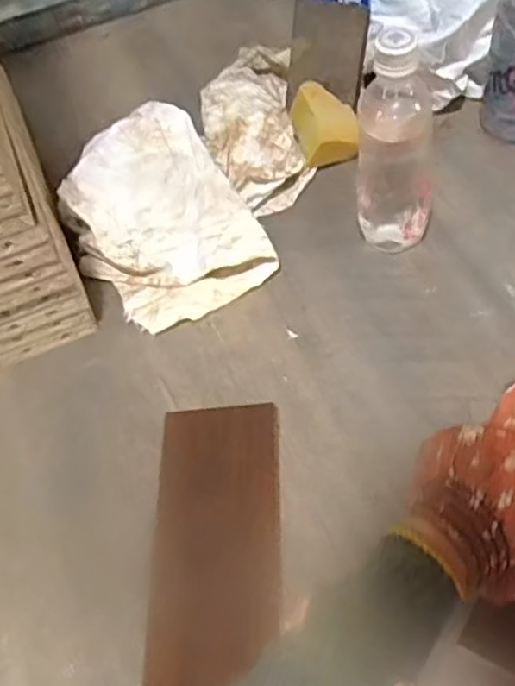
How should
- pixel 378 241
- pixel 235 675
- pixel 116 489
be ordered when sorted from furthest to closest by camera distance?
pixel 378 241 > pixel 116 489 > pixel 235 675

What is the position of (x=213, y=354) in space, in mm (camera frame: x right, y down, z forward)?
(-34, 13, 540)

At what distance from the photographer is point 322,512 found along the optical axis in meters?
0.441

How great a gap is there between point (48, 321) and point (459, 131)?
43.5 centimetres

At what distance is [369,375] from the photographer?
1.672 feet

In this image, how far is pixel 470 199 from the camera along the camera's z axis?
2.013 feet

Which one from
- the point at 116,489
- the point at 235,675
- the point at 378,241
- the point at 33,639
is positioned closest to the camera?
the point at 235,675

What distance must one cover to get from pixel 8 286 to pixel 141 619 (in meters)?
0.256

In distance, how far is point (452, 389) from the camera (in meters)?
0.488

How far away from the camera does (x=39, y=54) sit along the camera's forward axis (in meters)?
0.780

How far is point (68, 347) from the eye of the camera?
22.06 inches

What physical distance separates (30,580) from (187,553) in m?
0.114

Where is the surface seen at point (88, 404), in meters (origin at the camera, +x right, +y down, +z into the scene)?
(-0.130, 0.052, 0.526)

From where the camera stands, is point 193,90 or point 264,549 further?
point 193,90

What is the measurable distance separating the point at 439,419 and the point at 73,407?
0.284 meters

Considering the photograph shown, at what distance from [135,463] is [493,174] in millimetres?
426

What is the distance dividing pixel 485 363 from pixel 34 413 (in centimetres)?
35.5

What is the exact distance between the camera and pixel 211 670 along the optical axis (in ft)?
1.226

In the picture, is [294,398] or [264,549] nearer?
[264,549]

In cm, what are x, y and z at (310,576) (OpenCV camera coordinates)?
(3.5, 15.6, 41.1)

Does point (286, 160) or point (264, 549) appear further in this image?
point (286, 160)

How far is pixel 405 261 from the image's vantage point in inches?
22.36

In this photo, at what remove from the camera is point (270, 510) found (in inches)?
17.46
